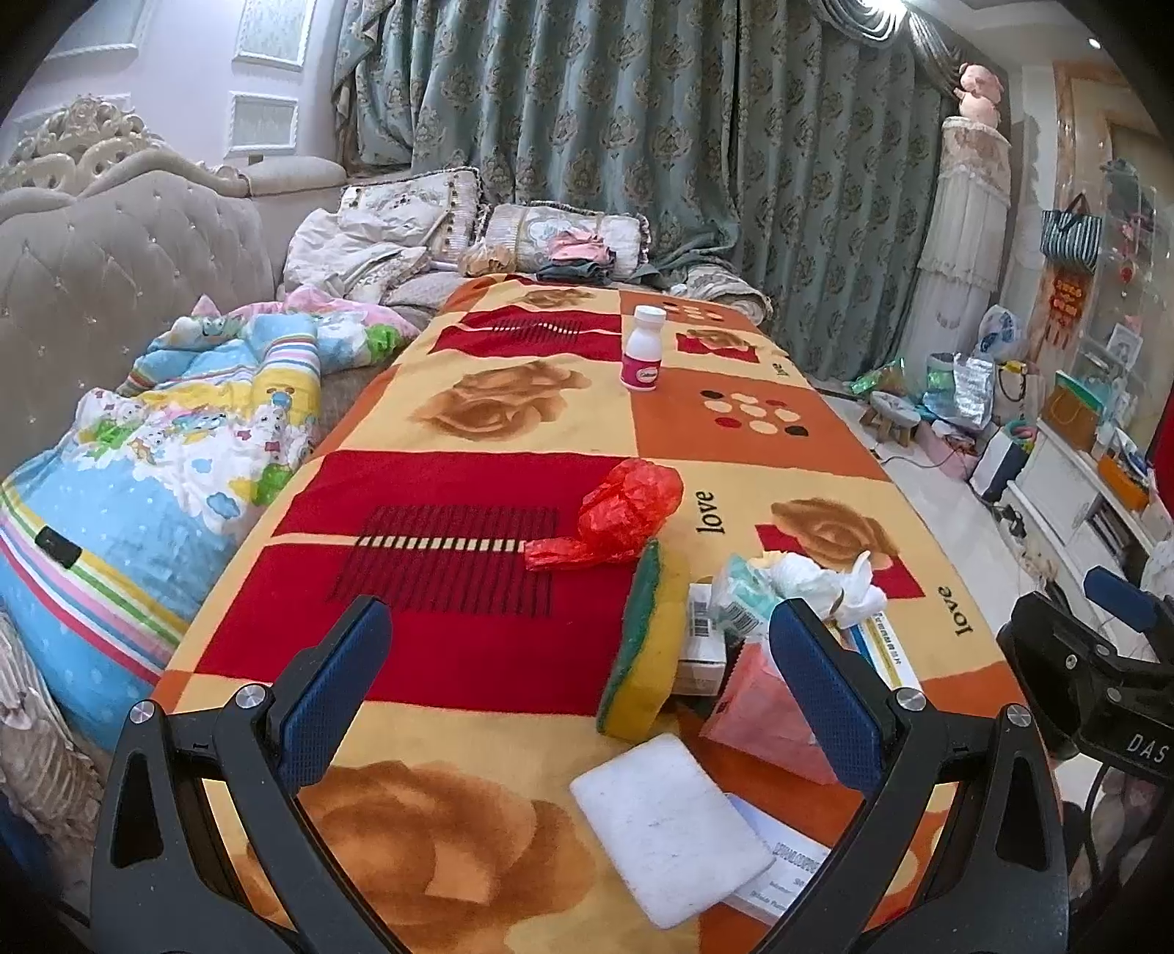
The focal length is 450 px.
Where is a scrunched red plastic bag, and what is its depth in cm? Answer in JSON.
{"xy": [624, 510], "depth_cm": 31.1}
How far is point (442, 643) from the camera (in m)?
0.258
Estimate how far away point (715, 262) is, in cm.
168.3
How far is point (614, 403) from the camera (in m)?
0.539
